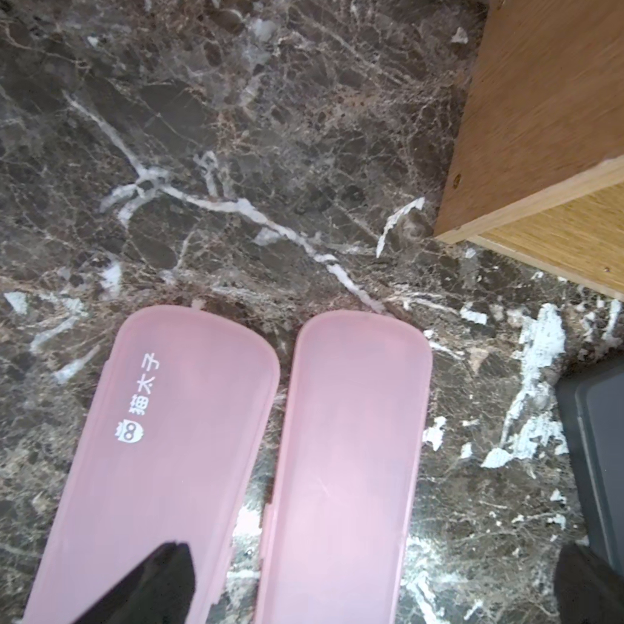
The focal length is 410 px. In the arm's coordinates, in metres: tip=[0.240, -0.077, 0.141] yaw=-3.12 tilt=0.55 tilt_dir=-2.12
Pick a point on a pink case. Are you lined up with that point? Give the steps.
Pink case: pixel (358, 390)
Where the gripper would land: (301, 439)
Gap right in the image ≈ 0.028 m
Gap up in the image ≈ 0.022 m
Image right, in the arm's axes = (cos(yaw), sin(yaw)) = (cos(-3.12), sin(-3.12)) = (-1.000, -0.022)
Image up, in the arm's axes = (-sin(yaw), cos(yaw)) = (0.022, -1.000)
Move = gap right × image right + gap up × image up = 0.028 × (-1.000, -0.022) + 0.022 × (0.022, -1.000) = (-0.028, -0.023) m
New position = tip + move = (0.240, -0.077) + (-0.028, -0.023) = (0.212, -0.100) m
Length of the move = √((-0.028)² + (-0.023)²) = 0.036 m
Lined up (within 0.02 m)? 0.036 ≥ 0.02, so no
